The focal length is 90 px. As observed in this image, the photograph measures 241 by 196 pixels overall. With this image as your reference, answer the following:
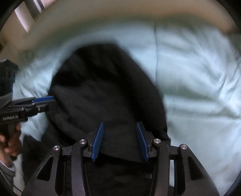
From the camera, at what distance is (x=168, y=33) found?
6.79 inches

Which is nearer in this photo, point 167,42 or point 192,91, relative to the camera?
point 192,91

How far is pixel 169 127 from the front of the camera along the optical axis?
0.393 feet

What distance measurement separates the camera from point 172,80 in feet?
0.454

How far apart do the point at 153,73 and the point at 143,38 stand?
115mm

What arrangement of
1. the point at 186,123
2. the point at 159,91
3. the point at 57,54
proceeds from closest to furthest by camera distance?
1. the point at 186,123
2. the point at 159,91
3. the point at 57,54

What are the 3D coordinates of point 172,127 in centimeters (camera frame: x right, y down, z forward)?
(8.0, 4.0, 11.7)

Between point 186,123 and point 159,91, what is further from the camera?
point 159,91

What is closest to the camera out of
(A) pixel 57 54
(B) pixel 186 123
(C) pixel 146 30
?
(B) pixel 186 123

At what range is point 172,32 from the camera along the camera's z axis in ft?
0.554

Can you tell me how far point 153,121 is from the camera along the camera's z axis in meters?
0.112

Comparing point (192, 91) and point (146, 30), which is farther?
point (146, 30)

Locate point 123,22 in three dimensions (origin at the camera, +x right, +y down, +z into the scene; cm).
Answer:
(1.2, -26.0, 22.6)

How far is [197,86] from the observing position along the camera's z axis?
0.387ft

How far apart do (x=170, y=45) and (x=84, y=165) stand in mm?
257

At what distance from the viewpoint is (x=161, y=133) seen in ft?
0.354

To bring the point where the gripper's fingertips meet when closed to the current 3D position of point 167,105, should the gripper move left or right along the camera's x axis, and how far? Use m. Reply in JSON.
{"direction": "right", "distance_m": 0.076}

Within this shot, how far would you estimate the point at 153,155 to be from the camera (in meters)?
0.062

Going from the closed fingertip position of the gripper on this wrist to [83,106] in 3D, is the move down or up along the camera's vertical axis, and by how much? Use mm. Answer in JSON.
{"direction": "up", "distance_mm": 26}

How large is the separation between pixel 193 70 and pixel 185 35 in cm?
12.2

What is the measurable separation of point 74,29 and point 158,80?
0.419 meters

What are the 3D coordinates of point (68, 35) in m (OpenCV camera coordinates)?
(-0.225, -0.289, 0.281)

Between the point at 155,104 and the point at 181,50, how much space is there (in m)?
0.157

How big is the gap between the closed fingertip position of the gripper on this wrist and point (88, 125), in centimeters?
4.9

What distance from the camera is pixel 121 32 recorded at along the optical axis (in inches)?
8.37

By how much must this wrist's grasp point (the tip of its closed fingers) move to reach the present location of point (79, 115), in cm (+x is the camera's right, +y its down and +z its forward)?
(-6.7, -1.2, 1.4)
